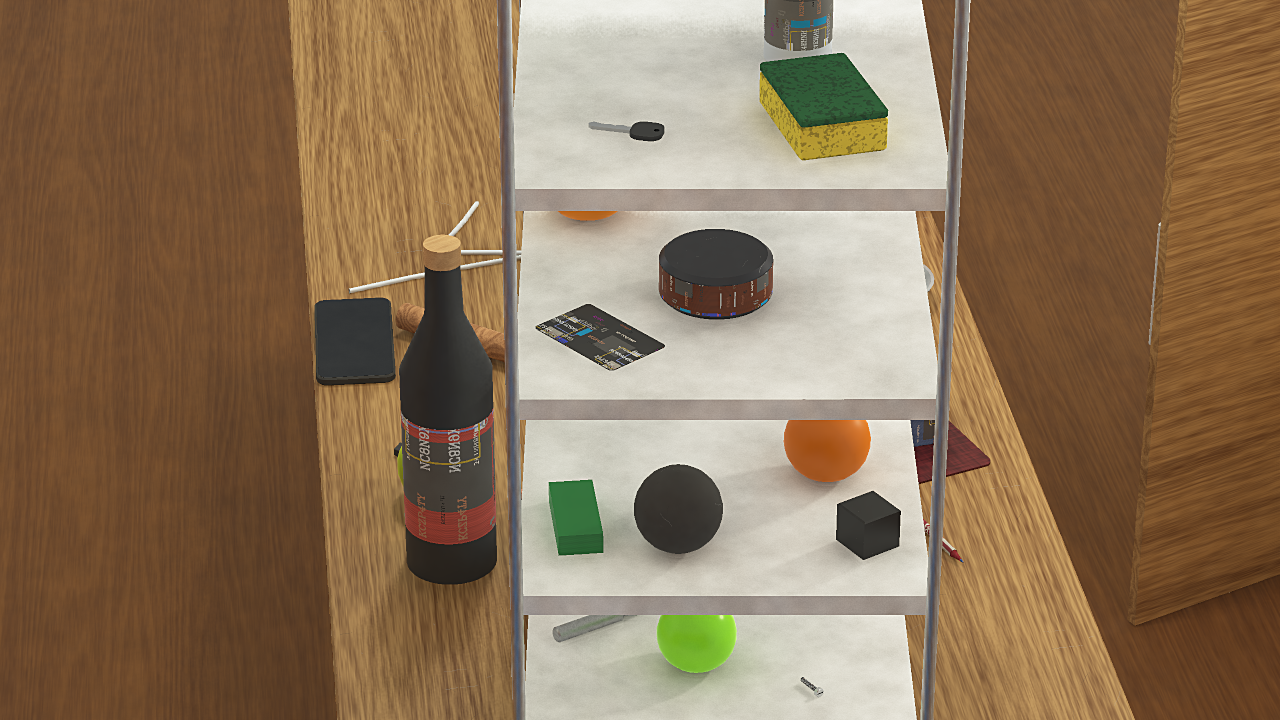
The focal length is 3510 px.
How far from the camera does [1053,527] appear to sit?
299.2 cm

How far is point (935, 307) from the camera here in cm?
332.4

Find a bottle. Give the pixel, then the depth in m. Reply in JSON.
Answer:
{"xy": [447, 432], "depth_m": 2.842}

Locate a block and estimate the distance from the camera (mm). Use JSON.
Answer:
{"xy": [575, 517], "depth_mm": 2632}

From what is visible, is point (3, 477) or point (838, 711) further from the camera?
point (3, 477)

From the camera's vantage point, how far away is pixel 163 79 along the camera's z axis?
17.689 feet

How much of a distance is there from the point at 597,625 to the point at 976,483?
16.30 inches

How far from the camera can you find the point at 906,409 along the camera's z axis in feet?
8.177

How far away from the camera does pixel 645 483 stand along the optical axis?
2.601 meters

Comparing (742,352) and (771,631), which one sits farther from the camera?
(771,631)

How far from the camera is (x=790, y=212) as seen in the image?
2.735 metres

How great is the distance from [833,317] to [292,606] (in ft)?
5.516

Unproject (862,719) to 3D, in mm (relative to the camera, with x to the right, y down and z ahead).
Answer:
(173, 279, 2723)

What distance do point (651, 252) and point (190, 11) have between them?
3057 millimetres

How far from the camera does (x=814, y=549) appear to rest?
2626 millimetres

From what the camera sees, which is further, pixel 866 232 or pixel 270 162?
pixel 270 162

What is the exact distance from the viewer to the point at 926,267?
3.344m

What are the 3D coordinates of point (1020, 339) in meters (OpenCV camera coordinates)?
(0.509, -0.027, 4.695)

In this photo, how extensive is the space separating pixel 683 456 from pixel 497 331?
0.579m
